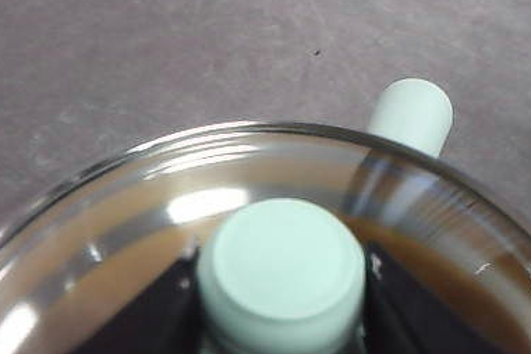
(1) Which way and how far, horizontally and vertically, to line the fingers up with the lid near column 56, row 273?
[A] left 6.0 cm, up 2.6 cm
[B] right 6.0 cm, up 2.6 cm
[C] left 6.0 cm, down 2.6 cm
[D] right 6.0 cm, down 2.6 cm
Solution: [C] left 6.0 cm, down 2.6 cm
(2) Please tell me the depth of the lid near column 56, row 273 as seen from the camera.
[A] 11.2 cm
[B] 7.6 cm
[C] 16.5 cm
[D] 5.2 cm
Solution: [C] 16.5 cm
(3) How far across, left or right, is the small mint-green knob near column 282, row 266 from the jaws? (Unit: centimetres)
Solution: left 0.1 cm
